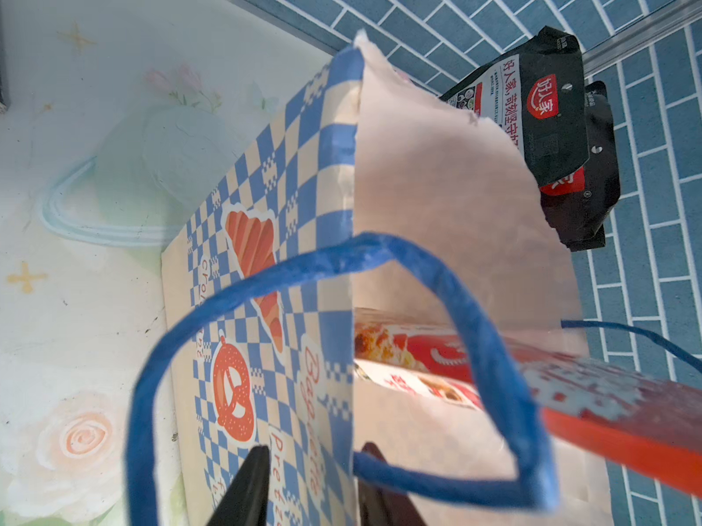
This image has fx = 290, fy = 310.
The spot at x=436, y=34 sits 53.8 cm from the camera.
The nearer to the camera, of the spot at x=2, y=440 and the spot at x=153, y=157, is the spot at x=2, y=440.
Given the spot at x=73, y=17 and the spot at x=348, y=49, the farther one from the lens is the spot at x=73, y=17.
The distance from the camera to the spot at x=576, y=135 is 35.7 cm.
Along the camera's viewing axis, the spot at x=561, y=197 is 39.1 cm out.
